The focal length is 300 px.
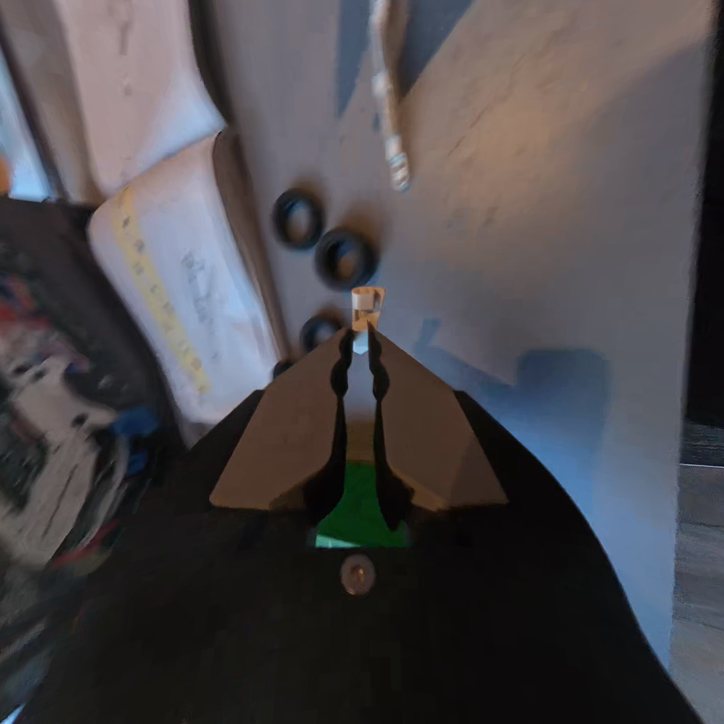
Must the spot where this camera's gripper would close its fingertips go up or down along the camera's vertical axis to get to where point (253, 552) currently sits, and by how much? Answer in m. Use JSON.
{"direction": "down", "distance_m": 0.049}

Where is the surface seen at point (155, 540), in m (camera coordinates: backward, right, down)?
(-0.058, -0.039, 0.034)

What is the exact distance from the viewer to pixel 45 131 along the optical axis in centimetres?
36.9

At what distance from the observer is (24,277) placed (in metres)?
0.293

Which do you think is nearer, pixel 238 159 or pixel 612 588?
pixel 612 588

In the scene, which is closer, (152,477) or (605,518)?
(605,518)

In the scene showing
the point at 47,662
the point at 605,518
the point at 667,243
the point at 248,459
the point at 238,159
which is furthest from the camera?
the point at 47,662

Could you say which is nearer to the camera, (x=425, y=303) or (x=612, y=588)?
(x=612, y=588)

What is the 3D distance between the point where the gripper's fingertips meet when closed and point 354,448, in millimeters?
172

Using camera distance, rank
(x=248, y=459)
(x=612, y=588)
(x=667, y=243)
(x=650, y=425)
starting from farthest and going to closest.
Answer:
(x=650, y=425)
(x=667, y=243)
(x=248, y=459)
(x=612, y=588)

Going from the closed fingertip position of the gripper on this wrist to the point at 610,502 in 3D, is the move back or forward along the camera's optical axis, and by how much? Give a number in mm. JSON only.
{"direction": "forward", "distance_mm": 52}

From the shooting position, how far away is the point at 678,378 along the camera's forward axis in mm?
170

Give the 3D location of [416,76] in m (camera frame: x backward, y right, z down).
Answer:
(-0.185, 0.033, -0.174)

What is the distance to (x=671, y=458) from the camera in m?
0.183

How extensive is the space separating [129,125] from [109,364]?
0.247m

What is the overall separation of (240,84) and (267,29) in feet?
0.134

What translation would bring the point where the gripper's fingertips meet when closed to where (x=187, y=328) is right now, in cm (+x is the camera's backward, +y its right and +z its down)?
(-16.1, -18.0, -2.0)

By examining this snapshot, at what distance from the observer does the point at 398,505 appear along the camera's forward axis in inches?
2.87

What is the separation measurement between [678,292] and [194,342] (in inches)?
14.89

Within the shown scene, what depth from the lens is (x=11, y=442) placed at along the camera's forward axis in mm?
284

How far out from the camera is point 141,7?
0.247 metres

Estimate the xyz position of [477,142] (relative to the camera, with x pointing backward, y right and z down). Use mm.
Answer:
(-181, 69, -131)

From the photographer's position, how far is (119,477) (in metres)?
0.358

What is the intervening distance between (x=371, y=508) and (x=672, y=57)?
0.290 meters

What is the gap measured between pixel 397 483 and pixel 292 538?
0.025m

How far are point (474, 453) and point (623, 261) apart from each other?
16.7 centimetres

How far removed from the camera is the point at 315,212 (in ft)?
0.744
